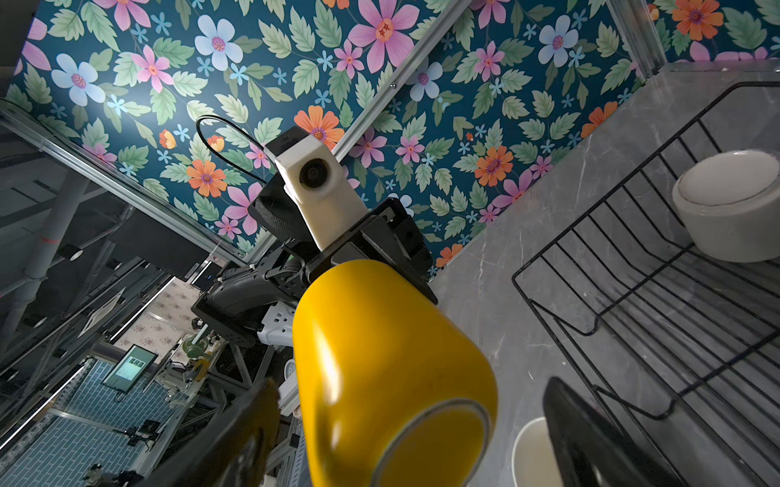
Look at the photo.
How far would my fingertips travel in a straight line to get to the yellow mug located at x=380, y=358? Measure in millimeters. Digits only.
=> 13
